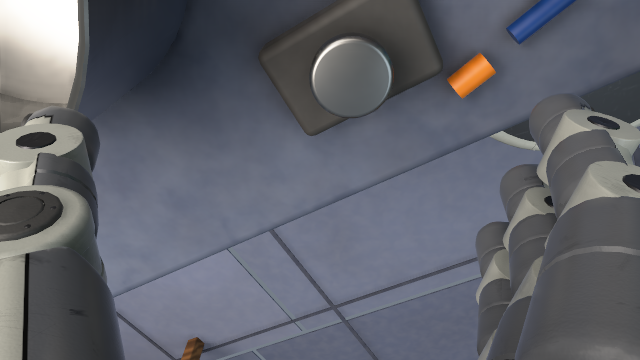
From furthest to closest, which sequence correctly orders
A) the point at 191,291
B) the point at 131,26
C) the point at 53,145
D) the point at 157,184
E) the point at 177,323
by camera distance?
the point at 177,323, the point at 191,291, the point at 157,184, the point at 131,26, the point at 53,145

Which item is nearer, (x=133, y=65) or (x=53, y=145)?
(x=53, y=145)

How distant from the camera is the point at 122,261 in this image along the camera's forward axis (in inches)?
17.87

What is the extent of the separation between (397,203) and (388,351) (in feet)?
2.840

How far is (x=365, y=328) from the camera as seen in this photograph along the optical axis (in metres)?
1.781

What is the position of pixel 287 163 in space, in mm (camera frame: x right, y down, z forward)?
(-31, -15, 372)

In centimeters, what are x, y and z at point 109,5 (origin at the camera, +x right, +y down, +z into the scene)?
(-9.8, -8.1, 18.4)

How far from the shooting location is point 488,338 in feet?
0.425

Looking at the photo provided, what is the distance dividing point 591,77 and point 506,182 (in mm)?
226

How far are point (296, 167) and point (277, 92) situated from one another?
75 mm

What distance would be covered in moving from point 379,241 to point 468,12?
125.9 cm

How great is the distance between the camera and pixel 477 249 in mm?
176

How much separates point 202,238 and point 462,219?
1.182 m

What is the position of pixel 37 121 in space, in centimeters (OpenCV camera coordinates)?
(-9.8, -2.0, 13.7)

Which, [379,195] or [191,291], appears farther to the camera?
[191,291]

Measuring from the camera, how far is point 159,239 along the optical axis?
0.433 meters

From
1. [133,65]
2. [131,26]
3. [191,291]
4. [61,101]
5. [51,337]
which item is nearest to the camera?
[51,337]

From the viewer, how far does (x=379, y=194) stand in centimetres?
137.8

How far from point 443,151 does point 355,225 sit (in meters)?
1.116

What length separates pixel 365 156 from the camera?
1.195 feet

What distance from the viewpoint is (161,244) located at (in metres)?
0.437

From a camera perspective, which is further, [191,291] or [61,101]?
[191,291]

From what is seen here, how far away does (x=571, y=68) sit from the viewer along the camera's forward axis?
12.30 inches
